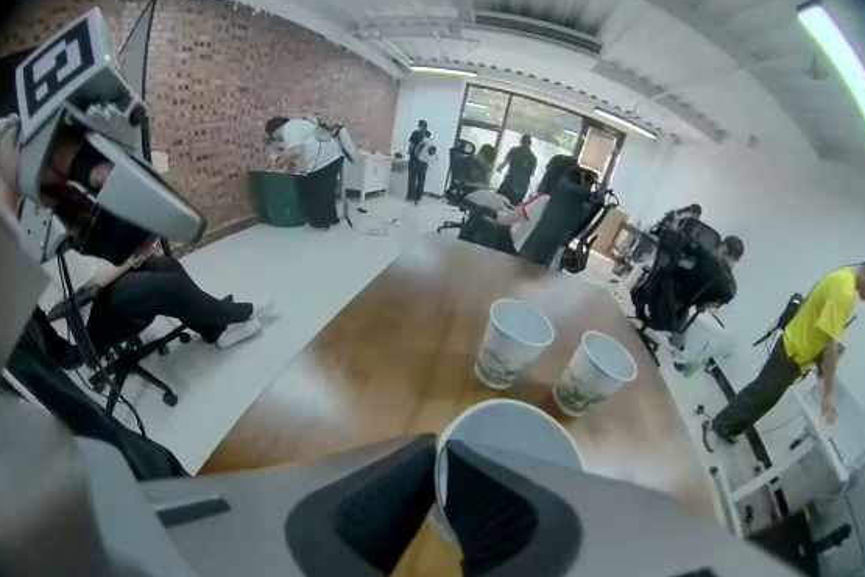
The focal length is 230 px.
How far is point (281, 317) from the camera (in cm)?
133.1
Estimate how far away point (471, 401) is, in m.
0.262
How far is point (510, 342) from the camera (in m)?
0.225
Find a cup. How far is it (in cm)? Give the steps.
Location: (504, 359)
Edges: (487, 324), (527, 362)
Size in the image = √((527 - 487)² + (362 - 324)²) = 55 px
True size ≈ 5.7 cm
Distance from the camera = focal length × true size / size in the image = 230 × 5.7 / 55 = 23.8 cm
